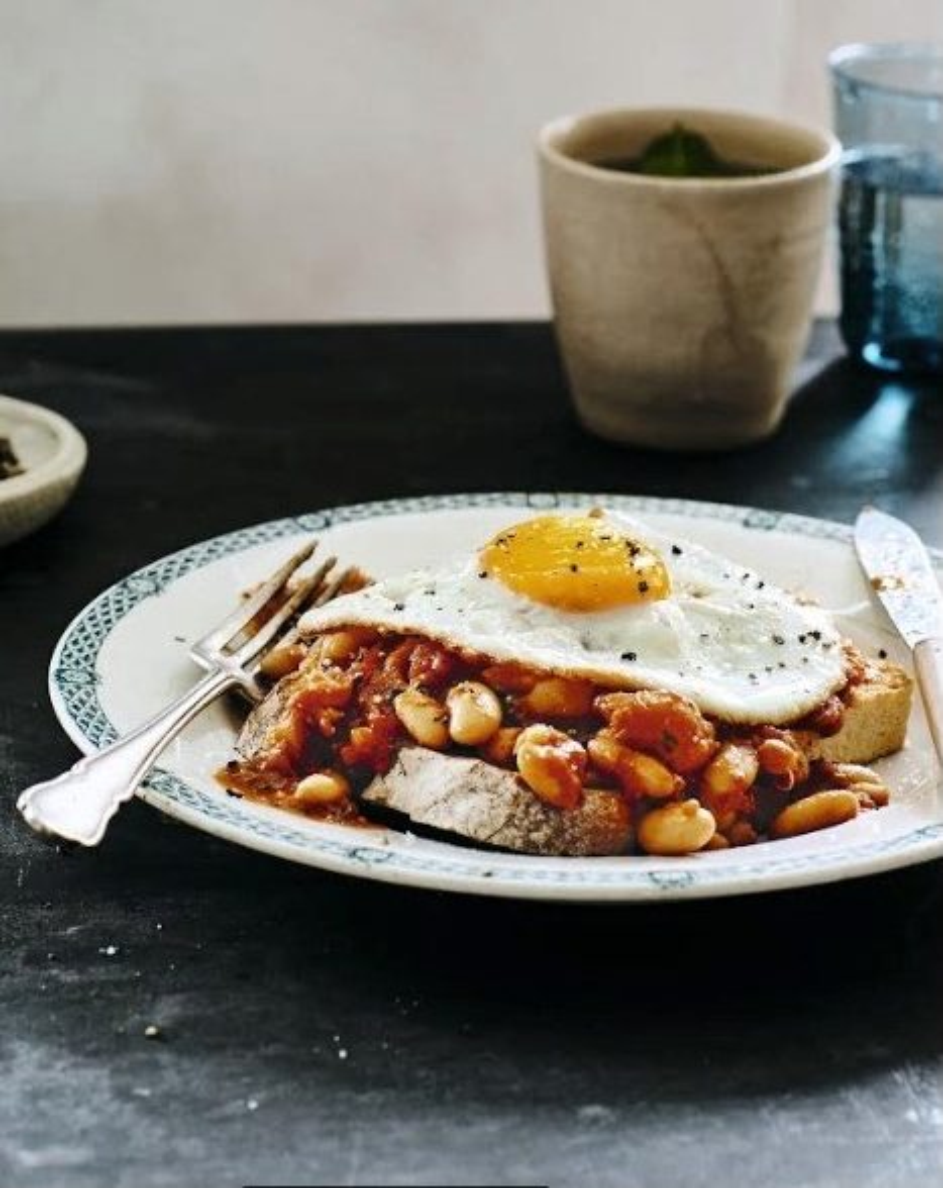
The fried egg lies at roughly 31.4 in from the camera.
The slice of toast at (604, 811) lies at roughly 29.3 in from the camera.
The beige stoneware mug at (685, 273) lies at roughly 40.9 in from the camera.
